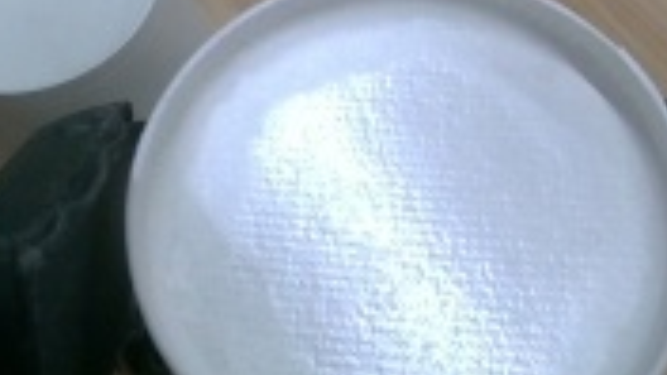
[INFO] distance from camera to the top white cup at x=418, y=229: 0.081 m
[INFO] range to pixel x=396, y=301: 0.078 m
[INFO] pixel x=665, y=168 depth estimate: 0.082 m
